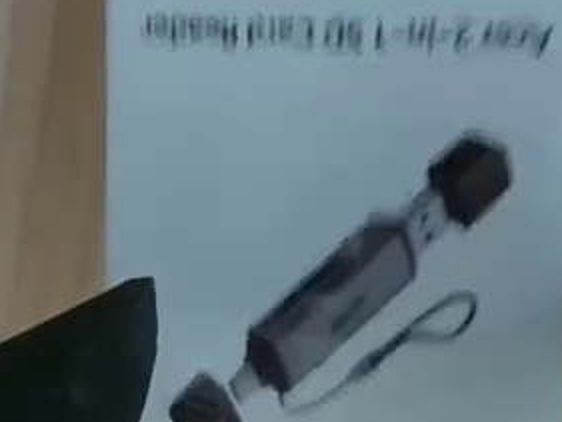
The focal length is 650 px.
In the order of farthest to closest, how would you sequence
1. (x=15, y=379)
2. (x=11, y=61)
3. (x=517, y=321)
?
(x=11, y=61) → (x=517, y=321) → (x=15, y=379)

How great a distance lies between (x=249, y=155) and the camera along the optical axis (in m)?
0.13

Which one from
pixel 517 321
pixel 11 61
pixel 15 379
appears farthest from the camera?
pixel 11 61

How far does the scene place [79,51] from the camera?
138 millimetres

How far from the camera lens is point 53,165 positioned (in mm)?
143

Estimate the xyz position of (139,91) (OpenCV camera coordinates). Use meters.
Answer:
(-0.027, -0.023, 0.129)

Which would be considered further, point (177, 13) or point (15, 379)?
point (177, 13)

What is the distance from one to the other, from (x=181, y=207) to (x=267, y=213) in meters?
0.02

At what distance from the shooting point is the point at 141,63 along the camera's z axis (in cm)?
12.8

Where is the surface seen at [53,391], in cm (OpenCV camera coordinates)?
(-2.5, 2.0, 7.6)

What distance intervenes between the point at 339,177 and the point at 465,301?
0.111ft

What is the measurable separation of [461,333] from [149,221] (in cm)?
6.5

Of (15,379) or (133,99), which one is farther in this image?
(133,99)

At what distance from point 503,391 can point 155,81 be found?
90mm

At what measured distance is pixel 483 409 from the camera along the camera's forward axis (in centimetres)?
12.4

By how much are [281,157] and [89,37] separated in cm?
4.8

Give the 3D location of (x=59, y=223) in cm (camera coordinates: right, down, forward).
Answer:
(-4.7, 0.3, 14.5)

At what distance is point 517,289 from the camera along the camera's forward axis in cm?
12.0

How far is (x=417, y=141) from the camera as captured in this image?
119mm

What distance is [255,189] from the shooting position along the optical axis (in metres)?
0.13

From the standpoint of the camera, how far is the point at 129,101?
12.9 centimetres
